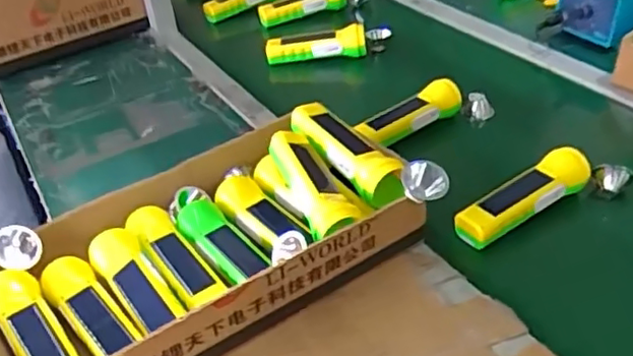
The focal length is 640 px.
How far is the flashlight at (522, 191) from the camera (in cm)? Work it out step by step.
Opposite edges: (460, 239), (585, 156)
True span ~ 16.4 cm
Span in the image = sqrt((585 - 460)**2 + (239 - 156)**2) = 150 px
Depth = focal length * true span / span in the image = 640 * 16.4 / 150 = 70.0 cm
